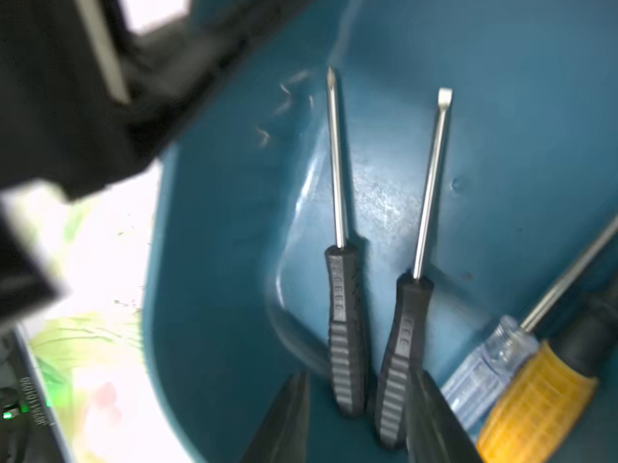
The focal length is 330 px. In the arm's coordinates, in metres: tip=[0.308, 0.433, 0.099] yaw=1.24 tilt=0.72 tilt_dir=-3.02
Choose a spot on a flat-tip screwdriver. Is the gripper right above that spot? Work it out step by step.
Flat-tip screwdriver: pixel (402, 337)
Going straight down, the gripper lands at: (392, 354)
Gap right in the image ≈ 0.004 m
Gap up in the image ≈ 0.007 m
Image right, in the arm's axes = (cos(yaw), sin(yaw)) = (cos(1.24), sin(1.24)) = (0.325, 0.946)
Image up, in the arm's axes = (-sin(yaw), cos(yaw)) = (-0.946, 0.325)
Move = gap right × image right + gap up × image up = 0.004 × (0.325, 0.946) + 0.007 × (-0.946, 0.325) = (-0.005, 0.006) m
Target = tip + move = (0.308, 0.433) + (-0.005, 0.006) = (0.303, 0.439) m
Length of the move = √((-0.005)² + 0.006²) = 0.008 m
Lined up (within 0.02 m)? 0.008 < 0.02, so yes
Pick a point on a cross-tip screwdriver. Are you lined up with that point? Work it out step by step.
Cross-tip screwdriver: pixel (346, 321)
Going straight down, the gripper lands at: (392, 354)
Gap right in the image ≈ -0.020 m
Gap up in the image ≈ 0.011 m
Image right, in the arm's axes = (cos(yaw), sin(yaw)) = (cos(1.24), sin(1.24)) = (0.325, 0.946)
Image up, in the arm's axes = (-sin(yaw), cos(yaw)) = (-0.946, 0.325)
Move = gap right × image right + gap up × image up = -0.020 × (0.325, 0.946) + 0.011 × (-0.946, 0.325) = (-0.017, -0.015) m
Target = tip + move = (0.308, 0.433) + (-0.017, -0.015) = (0.291, 0.418) m
Length of the move = √((-0.017)² + (-0.015)²) = 0.023 m
Lined up (within 0.02 m)? 0.023 ≥ 0.02, so no
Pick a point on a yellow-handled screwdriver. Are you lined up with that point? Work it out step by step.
Yellow-handled screwdriver: pixel (545, 397)
Going straight down, the gripper lands at: (392, 354)
Gap right in the image ≈ 0.054 m
Gap up in the image ≈ -0.009 m
Image right, in the arm's axes = (cos(yaw), sin(yaw)) = (cos(1.24), sin(1.24)) = (0.325, 0.946)
Image up, in the arm's axes = (-sin(yaw), cos(yaw)) = (-0.946, 0.325)
Move = gap right × image right + gap up × image up = 0.054 × (0.325, 0.946) + (-0.009) × (-0.946, 0.325) = (0.026, 0.048) m
Target = tip + move = (0.308, 0.433) + (0.026, 0.048) = (0.334, 0.481) m
Length of the move = √(0.026² + 0.048²) = 0.055 m
Lined up (within 0.02 m)? 0.055 ≥ 0.02, so no
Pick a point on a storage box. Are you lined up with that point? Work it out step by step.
Storage box: pixel (549, 41)
Going straight down, the gripper lands at: (392, 354)
Gap right in the image ≈ 0.061 m
Gap up in the image ≈ 0.105 m
Image right, in the arm's axes = (cos(yaw), sin(yaw)) = (cos(1.24), sin(1.24)) = (0.325, 0.946)
Image up, in the arm's axes = (-sin(yaw), cos(yaw)) = (-0.946, 0.325)
Move = gap right × image right + gap up × image up = 0.061 × (0.325, 0.946) + 0.105 × (-0.946, 0.325) = (-0.080, 0.092) m
Target = tip + move = (0.308, 0.433) + (-0.080, 0.092) = (0.228, 0.525) m
Length of the move = √((-0.080)² + 0.092²) = 0.122 m
Lined up (within 0.02 m)? 0.122 ≥ 0.02, so no
